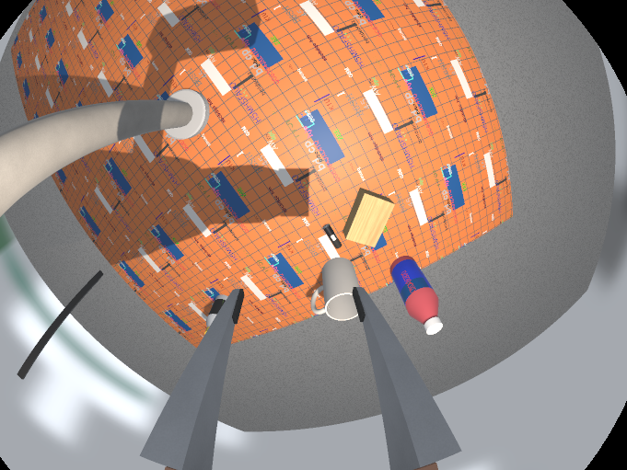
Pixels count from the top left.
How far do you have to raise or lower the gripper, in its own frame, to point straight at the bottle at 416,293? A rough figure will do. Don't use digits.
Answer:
one hundred thirty-seven millimetres down
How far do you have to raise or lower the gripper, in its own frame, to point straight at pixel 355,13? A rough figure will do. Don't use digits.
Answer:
three hundred twenty-eight millimetres up
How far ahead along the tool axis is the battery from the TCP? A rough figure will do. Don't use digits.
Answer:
two hundred forty-six millimetres
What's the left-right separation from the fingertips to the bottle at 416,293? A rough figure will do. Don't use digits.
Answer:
two hundred six millimetres right
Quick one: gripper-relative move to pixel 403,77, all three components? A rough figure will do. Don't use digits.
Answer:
one hundred seventy-six millimetres right / two hundred fifteen millimetres up / two hundred fifty millimetres forward
